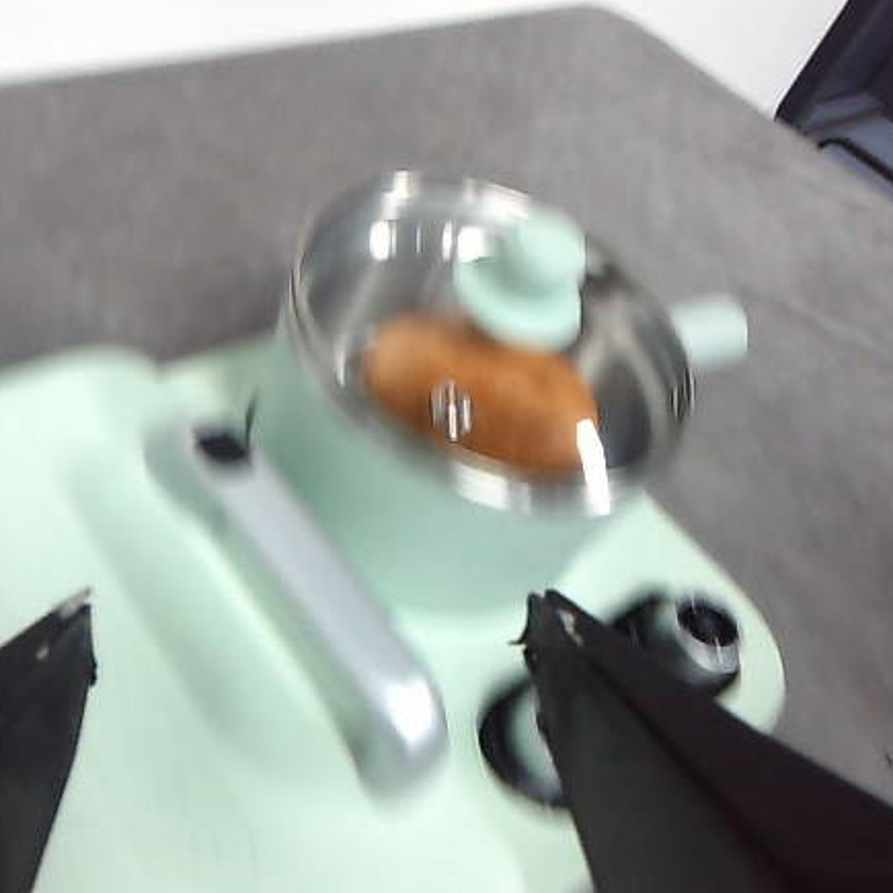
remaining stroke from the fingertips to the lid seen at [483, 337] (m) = 0.209
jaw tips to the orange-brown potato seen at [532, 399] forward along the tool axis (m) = 0.200
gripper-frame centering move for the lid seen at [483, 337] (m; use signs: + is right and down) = [+0.059, +0.023]
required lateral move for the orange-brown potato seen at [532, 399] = right
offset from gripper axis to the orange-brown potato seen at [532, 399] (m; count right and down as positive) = [+0.076, +0.042]
